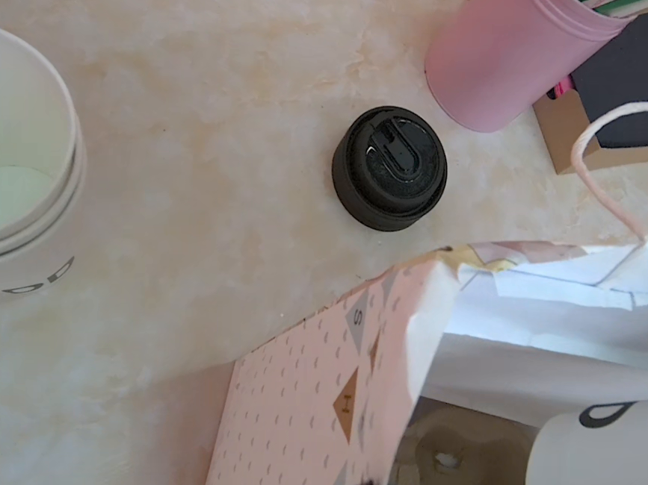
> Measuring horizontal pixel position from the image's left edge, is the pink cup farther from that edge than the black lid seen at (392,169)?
Yes.
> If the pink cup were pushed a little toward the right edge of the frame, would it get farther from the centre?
Yes.
